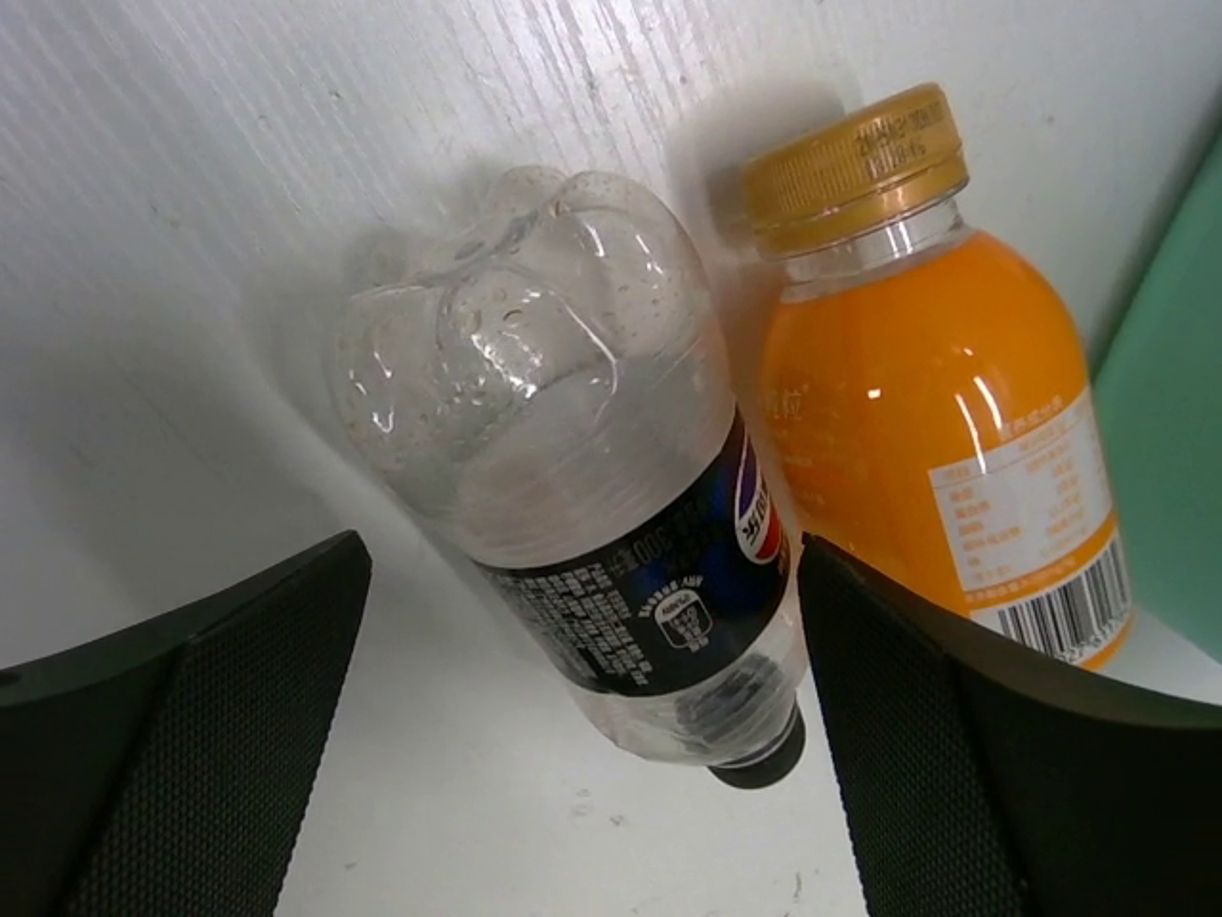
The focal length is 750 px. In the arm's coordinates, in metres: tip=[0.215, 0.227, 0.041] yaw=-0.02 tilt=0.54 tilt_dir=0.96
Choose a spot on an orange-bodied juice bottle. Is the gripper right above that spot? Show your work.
Orange-bodied juice bottle: at (927, 386)
Spot straight below the gripper: (579, 553)
Offset right in the image ≈ 0.055 m
Offset up in the image ≈ 0.037 m
Image right, in the arm's axes = (cos(yaw), sin(yaw)) = (cos(-0.02), sin(-0.02)) = (1.000, -0.020)
Image up, in the arm's axes = (-sin(yaw), cos(yaw)) = (0.020, 1.000)
Move = offset right · image right + offset up · image up = 0.055 · (1.000, -0.020) + 0.037 · (0.020, 1.000) = (0.056, 0.036) m
New position = tip + move = (0.215, 0.227) + (0.056, 0.036) = (0.271, 0.263) m
Distance to move = √(0.056² + 0.036²) = 0.067 m
Lined up (within 0.02 m)? 0.067 ≥ 0.02, so no
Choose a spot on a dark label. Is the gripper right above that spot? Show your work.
Dark label: at (652, 612)
Spot straight below the gripper: (579, 553)
Offset right in the image ≈ 0.006 m
Offset up in the image ≈ 0.002 m
Image right, in the arm's axes = (cos(yaw), sin(yaw)) = (cos(-0.02), sin(-0.02)) = (1.000, -0.020)
Image up, in the arm's axes = (-sin(yaw), cos(yaw)) = (0.020, 1.000)
Move = offset right · image right + offset up · image up = 0.006 · (1.000, -0.020) + 0.002 · (0.020, 1.000) = (0.006, 0.002) m
New position = tip + move = (0.215, 0.227) + (0.006, 0.002) = (0.221, 0.229) m
Distance to move = √(0.006² + 0.002²) = 0.006 m
Lined up (within 0.02 m)? 0.006 < 0.02, so yes
